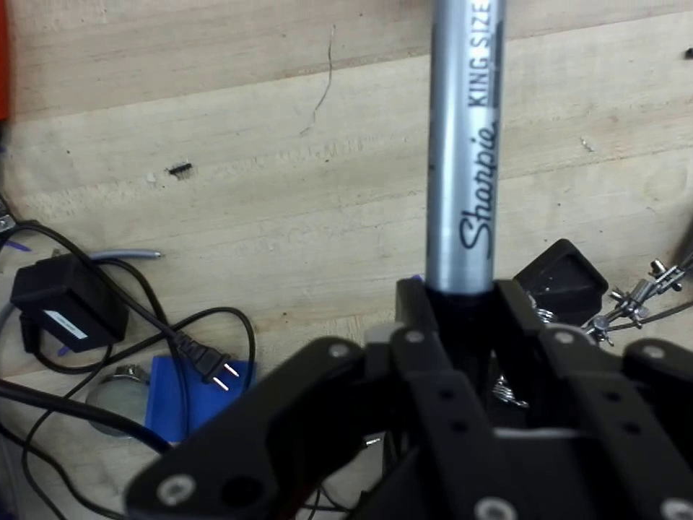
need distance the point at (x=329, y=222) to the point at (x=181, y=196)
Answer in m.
0.10m
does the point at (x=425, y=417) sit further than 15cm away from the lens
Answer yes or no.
no
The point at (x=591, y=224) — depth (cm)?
40cm
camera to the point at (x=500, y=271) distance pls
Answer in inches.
16in
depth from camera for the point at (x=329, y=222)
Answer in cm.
38cm
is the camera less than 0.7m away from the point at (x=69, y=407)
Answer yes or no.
yes
